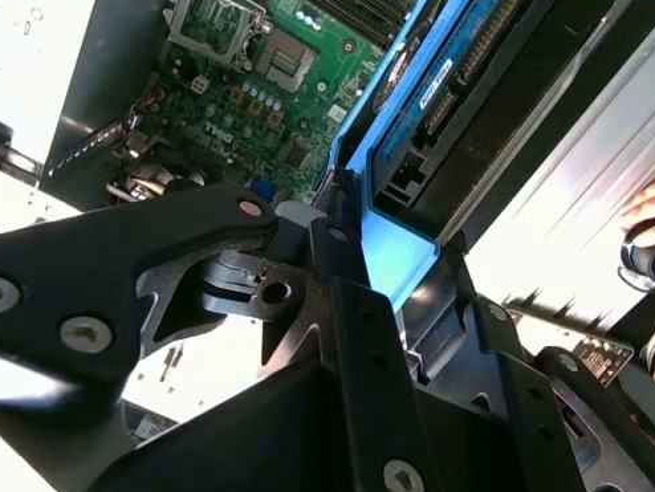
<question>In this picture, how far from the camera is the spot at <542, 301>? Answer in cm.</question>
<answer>Roughly 54.2 centimeters from the viewpoint.</answer>
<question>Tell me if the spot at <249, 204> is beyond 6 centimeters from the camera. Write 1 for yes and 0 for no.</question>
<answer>1</answer>
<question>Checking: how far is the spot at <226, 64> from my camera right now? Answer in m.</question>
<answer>That's 0.442 meters.</answer>
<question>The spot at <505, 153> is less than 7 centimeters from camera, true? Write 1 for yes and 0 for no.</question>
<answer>0</answer>
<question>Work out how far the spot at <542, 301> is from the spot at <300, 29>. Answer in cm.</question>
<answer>Somewhere around 36.0 centimeters.</answer>
